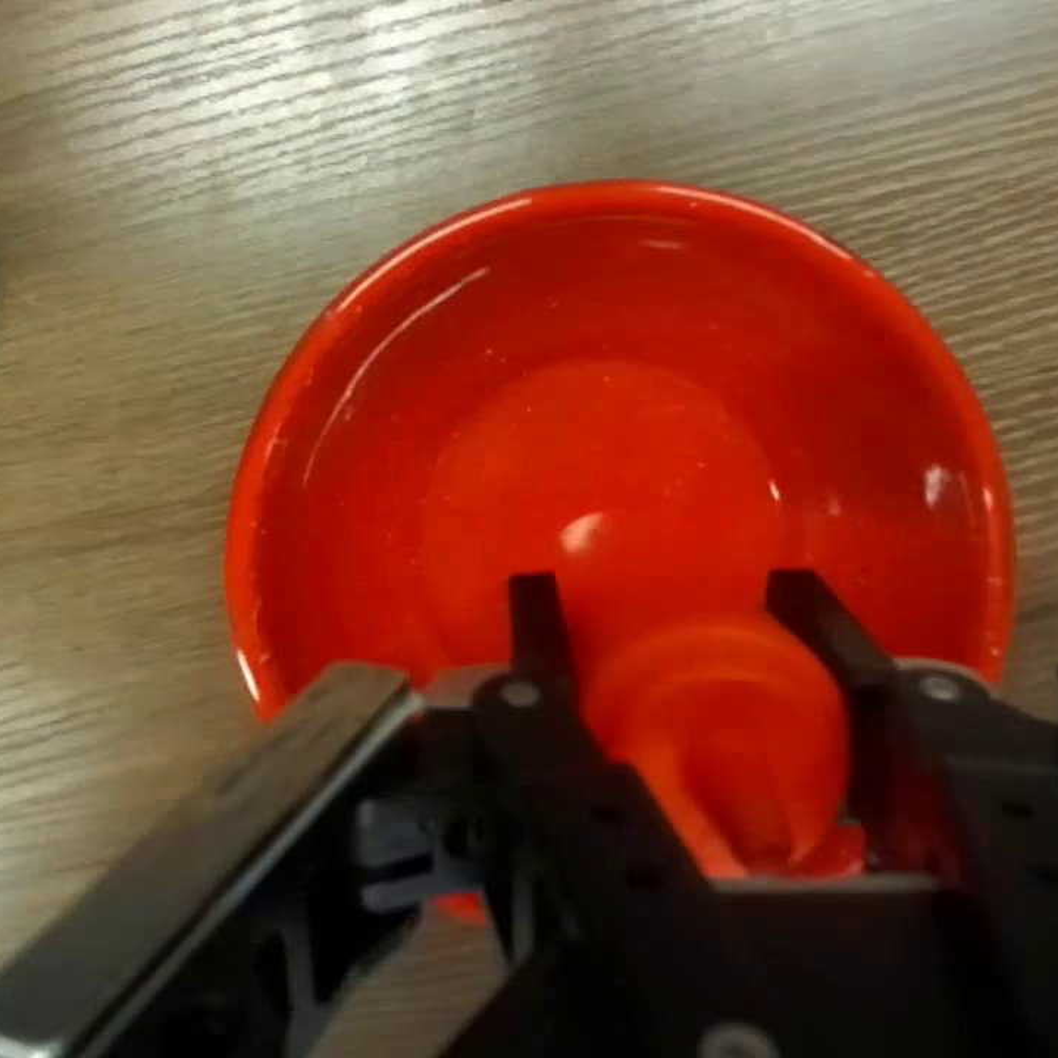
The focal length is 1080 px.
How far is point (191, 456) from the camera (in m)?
0.28
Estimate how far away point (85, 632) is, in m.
0.29
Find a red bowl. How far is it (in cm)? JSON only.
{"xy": [595, 441], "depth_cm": 27.1}
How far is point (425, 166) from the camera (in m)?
0.26
